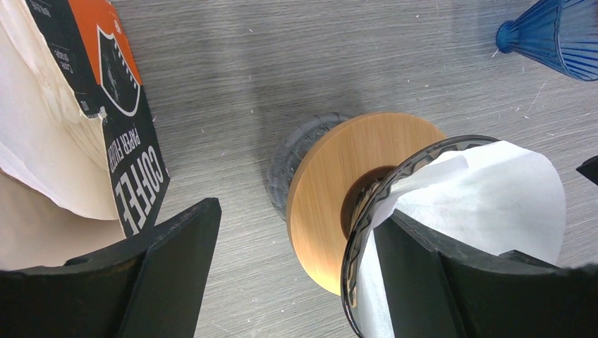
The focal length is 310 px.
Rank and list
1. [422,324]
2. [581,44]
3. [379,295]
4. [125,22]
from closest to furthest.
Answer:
[422,324] < [379,295] < [125,22] < [581,44]

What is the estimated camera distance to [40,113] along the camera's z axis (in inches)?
4.17

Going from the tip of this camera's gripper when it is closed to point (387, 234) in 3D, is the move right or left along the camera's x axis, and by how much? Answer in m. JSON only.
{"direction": "right", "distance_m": 0.038}

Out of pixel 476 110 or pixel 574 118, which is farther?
pixel 574 118

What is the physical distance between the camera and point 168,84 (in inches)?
9.12

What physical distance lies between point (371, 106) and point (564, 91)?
0.832 ft

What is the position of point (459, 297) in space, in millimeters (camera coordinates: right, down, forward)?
(37, 29, 69)

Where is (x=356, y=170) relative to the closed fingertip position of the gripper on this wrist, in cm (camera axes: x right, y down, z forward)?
(3.5, -1.8, 2.5)

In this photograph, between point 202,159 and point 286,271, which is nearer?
point 202,159

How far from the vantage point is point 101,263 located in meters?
0.071

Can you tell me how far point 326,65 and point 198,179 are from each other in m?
0.147

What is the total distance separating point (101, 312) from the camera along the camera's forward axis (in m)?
0.061

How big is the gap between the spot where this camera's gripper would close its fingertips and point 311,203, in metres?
0.024

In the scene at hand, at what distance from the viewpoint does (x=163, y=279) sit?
0.090m

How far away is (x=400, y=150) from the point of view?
17.9cm

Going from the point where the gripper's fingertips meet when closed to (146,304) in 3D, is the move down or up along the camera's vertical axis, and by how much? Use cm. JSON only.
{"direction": "down", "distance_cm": 1.7}

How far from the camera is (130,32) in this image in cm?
21.7

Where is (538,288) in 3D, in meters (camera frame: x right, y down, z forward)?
(0.038, 0.018, 0.047)

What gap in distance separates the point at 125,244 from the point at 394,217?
0.304ft

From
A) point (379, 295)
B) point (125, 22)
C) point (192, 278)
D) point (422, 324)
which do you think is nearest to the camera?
point (422, 324)

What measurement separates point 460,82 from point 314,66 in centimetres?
15.7

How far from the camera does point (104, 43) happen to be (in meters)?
0.164

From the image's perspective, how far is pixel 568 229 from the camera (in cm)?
41.2

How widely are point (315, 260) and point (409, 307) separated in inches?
3.39

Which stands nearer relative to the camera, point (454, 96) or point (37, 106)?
point (37, 106)

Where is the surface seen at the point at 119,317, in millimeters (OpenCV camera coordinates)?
(-40, 33, 67)
